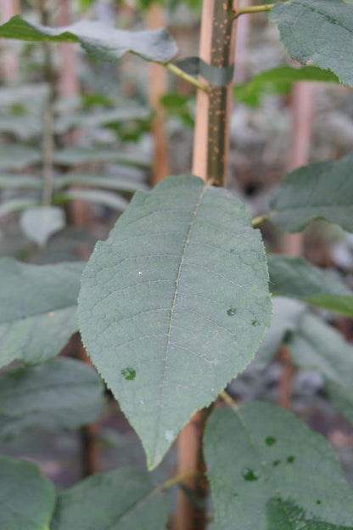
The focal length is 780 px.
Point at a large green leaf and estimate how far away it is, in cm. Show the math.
Location: (173, 305)
Edge pixels: (148, 463), (198, 180)
Apparent span = sqrt((198 - 148)^2 + (463 - 180)^2) = 287 px
Real span: about 12.0 cm
Depth = focal length * real span / apparent span = 780 * 12.0 / 287 = 32.6 cm
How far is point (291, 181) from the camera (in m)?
0.449
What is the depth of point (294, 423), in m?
0.428
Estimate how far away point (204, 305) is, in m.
0.328
